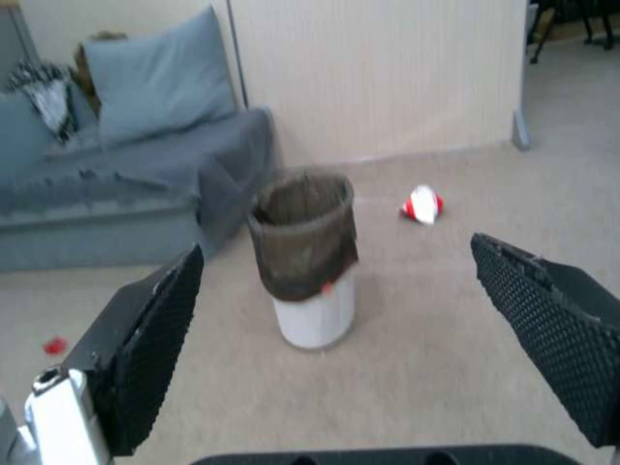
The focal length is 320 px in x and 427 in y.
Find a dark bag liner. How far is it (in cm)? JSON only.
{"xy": [296, 230], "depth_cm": 60.0}
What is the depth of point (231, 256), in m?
1.107
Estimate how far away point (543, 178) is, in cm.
109.8
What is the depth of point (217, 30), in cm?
152.0
